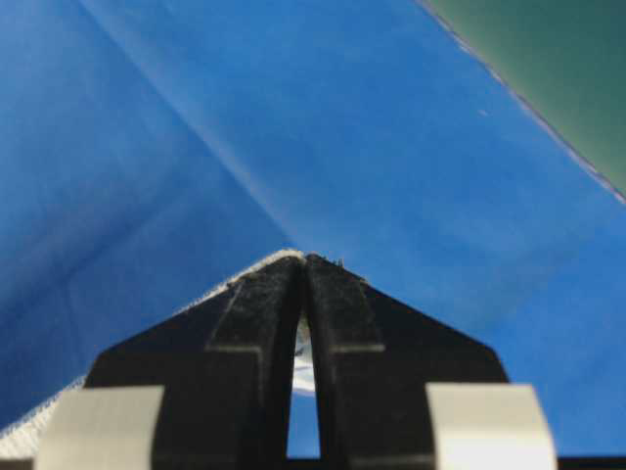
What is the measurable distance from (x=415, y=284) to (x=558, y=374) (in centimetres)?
9.1

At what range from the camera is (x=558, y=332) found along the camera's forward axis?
0.35m

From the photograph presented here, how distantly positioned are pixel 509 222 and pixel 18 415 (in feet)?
0.93

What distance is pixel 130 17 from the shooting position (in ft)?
1.25

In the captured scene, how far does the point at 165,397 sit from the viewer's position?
7.8cm

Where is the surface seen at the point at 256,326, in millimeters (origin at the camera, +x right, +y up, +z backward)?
(-8, -13, -98)

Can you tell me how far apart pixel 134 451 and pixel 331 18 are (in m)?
0.36

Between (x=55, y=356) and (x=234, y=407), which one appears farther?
(x=55, y=356)

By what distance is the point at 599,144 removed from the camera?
387 mm

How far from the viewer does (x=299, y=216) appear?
1.173ft

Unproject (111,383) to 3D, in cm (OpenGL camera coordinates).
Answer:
(-2.4, -1.7, -7.9)

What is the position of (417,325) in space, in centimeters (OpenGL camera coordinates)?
(1.7, -1.3, -9.8)

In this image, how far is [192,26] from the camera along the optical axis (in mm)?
382

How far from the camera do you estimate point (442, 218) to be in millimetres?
364

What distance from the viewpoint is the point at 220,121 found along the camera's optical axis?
0.37 metres

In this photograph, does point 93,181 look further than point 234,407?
Yes

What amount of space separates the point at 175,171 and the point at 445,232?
15.6 cm

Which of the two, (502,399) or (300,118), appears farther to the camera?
(300,118)

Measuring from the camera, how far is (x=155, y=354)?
0.08 m

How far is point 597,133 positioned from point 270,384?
35.5 centimetres

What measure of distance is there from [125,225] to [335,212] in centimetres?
11.6
